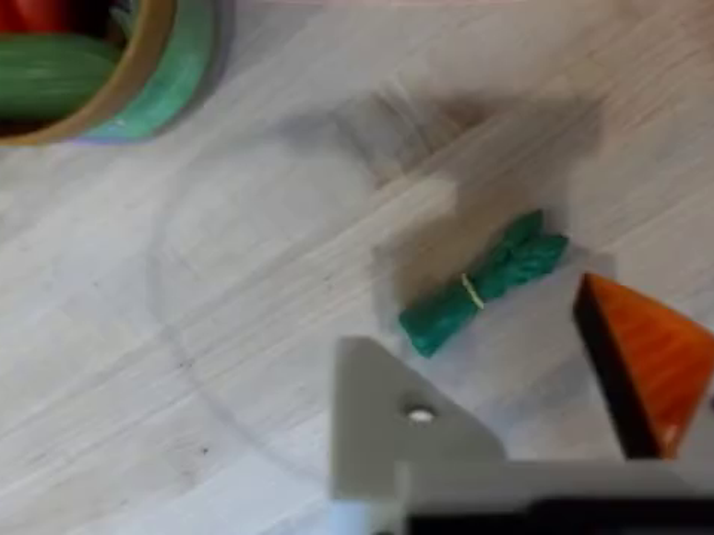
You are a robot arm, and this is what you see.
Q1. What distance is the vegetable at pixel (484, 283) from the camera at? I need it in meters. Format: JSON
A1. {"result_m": 0.279}

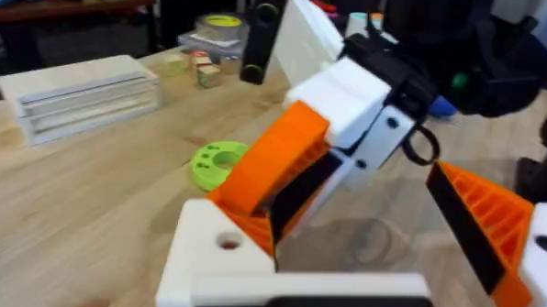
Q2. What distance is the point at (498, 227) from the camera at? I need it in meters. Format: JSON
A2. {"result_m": 0.125}

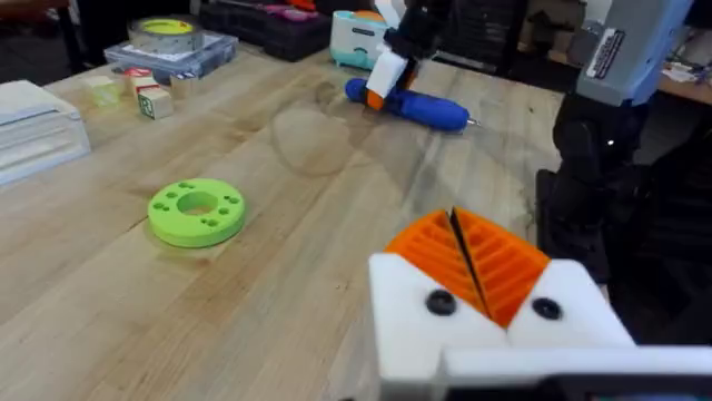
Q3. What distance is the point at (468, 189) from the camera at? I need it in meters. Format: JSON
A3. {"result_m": 0.519}

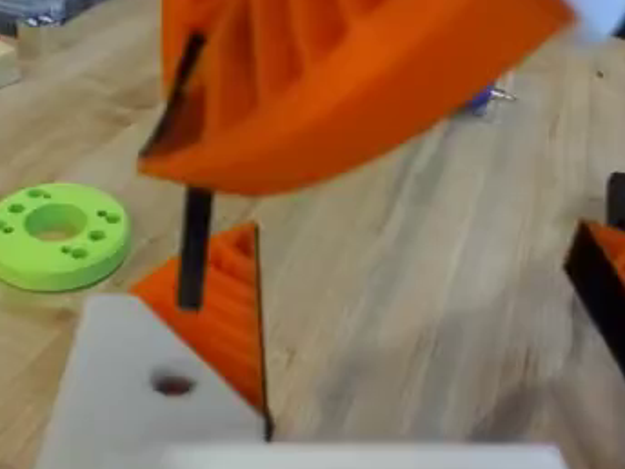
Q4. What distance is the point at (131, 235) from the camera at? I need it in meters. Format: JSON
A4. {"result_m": 0.430}

